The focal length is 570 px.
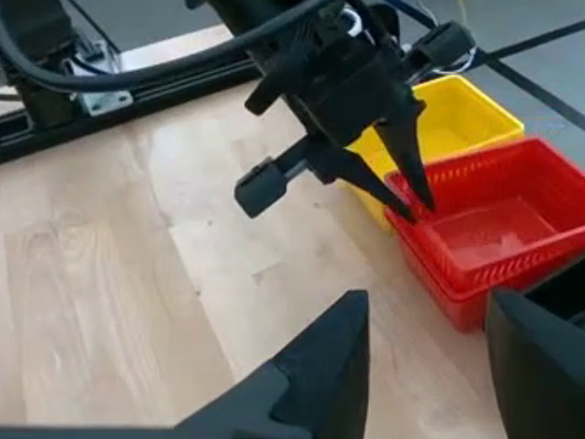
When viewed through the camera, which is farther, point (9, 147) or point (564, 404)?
point (9, 147)

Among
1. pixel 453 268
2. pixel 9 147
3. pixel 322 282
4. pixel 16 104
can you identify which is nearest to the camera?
pixel 453 268

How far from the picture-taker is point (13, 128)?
69.6 cm

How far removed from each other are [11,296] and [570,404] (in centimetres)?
52.9

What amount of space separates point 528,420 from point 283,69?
278 millimetres

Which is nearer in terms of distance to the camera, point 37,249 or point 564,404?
point 564,404

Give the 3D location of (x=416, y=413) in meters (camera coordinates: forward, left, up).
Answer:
(0.377, -0.085, -0.131)

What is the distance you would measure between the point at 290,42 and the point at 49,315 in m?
0.313

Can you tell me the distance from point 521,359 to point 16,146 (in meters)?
0.681

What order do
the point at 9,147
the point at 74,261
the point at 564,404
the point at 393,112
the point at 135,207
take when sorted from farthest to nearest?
the point at 9,147 → the point at 135,207 → the point at 74,261 → the point at 393,112 → the point at 564,404

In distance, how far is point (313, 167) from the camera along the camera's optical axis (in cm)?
36.8

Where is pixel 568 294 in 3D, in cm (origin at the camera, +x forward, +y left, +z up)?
(37.9, -19.6, -5.3)

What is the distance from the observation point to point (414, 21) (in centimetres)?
259.7

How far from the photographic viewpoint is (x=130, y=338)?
0.465 meters

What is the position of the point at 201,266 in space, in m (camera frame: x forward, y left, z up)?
(0.510, 0.076, -0.041)

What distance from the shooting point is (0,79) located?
668 mm

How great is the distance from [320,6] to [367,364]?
0.254 m

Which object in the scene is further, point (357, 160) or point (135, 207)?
point (135, 207)

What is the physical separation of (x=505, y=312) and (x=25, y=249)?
54.7 cm

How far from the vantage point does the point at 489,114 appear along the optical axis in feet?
1.616

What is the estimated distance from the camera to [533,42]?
229.1cm

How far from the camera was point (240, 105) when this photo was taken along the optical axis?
2.274 feet

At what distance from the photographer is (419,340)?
41.7 centimetres
